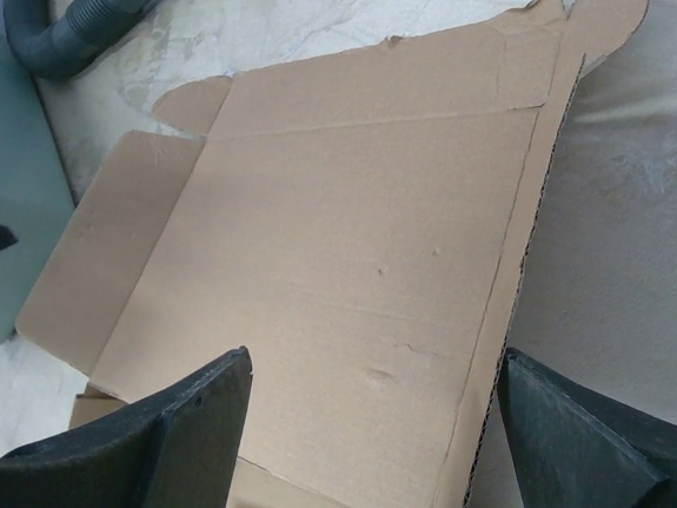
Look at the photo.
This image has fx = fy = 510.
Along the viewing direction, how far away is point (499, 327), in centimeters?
about 18.5 centimeters
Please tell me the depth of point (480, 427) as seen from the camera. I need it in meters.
about 0.175 meters
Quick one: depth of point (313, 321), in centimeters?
about 24.1 centimeters
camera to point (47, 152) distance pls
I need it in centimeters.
about 56.7 centimeters
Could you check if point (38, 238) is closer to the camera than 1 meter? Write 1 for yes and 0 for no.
1
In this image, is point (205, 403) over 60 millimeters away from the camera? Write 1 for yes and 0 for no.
1
